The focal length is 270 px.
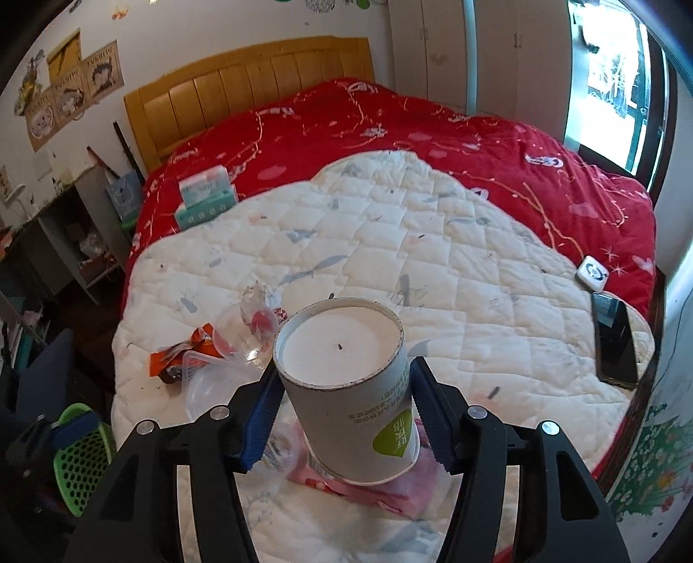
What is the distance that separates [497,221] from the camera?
426 mm

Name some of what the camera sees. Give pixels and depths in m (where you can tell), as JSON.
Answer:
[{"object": "white paper cup", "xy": [342, 360], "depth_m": 0.092}, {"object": "dark phone", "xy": [615, 342]}, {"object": "wooden headboard", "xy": [251, 82], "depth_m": 1.229}, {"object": "pink-and-red packet", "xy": [403, 494], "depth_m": 0.148}, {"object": "red bedspread", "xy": [433, 130], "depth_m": 0.923}, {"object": "white quilt", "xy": [433, 260], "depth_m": 0.366}]

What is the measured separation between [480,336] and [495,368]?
4.9 centimetres

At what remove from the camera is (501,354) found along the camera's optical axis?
9.28 inches

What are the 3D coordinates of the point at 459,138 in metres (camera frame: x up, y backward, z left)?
(0.613, -0.847, -0.447)

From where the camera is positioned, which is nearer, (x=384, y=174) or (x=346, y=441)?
(x=346, y=441)

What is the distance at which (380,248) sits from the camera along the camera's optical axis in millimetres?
393

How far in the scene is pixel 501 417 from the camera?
0.619 ft

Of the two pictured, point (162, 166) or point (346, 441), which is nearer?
point (346, 441)

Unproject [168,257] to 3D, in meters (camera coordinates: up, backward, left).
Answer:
(0.073, -0.433, 0.346)

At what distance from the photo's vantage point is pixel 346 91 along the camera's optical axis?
1.283 m

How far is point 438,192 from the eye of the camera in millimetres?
522

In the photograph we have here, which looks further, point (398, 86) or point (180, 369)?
point (398, 86)

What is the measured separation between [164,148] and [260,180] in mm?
1218

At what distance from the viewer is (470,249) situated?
0.380 meters

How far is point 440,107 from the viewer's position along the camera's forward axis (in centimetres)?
112.9

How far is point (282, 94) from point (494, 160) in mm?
1454

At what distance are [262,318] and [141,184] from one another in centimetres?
176.4
